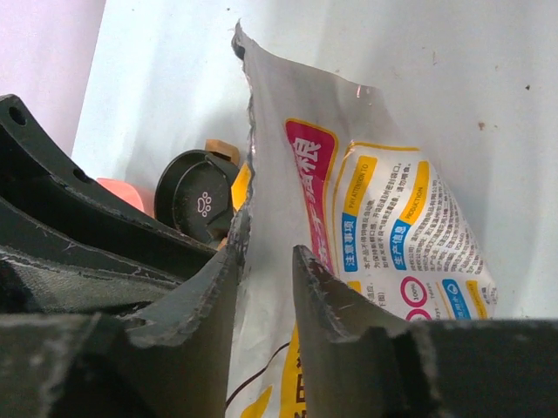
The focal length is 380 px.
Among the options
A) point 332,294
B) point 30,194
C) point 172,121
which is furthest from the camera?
point 172,121

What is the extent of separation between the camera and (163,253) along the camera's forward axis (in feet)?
0.517

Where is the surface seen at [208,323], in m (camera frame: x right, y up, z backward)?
(-0.015, -0.024, -0.078)

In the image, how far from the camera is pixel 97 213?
147mm

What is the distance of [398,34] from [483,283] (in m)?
0.294

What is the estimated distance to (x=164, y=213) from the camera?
1.642ft

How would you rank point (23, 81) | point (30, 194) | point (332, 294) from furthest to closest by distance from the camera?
point (23, 81), point (30, 194), point (332, 294)

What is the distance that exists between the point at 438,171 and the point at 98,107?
0.603m

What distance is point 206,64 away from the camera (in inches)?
21.96

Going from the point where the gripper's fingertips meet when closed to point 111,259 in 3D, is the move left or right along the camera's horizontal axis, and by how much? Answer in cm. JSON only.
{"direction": "left", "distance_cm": 5.4}

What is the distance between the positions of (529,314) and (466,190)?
11.9 cm

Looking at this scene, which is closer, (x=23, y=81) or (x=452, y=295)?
(x=452, y=295)

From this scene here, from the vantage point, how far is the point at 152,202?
528 mm

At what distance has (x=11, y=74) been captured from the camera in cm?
64.2

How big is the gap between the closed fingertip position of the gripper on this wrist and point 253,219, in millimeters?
15

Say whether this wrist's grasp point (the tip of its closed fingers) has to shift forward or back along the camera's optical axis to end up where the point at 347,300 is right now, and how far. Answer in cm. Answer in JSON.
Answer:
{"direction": "back", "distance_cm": 5.8}

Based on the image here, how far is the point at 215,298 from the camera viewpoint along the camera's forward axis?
0.091 meters

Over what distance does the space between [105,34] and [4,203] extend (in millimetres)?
726

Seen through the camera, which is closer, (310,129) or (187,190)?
(310,129)

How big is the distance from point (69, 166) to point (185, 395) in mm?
125

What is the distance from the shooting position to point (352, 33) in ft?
1.447

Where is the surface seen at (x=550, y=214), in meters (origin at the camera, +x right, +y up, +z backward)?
(0.230, -0.005, -0.322)

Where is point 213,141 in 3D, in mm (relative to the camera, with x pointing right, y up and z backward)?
(-82, 84, -465)

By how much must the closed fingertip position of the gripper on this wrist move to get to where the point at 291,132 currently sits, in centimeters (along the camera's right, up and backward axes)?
(1.2, 5.5, -3.6)

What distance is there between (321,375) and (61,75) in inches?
32.54

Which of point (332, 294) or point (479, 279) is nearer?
point (332, 294)

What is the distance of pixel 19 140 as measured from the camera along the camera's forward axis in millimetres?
134
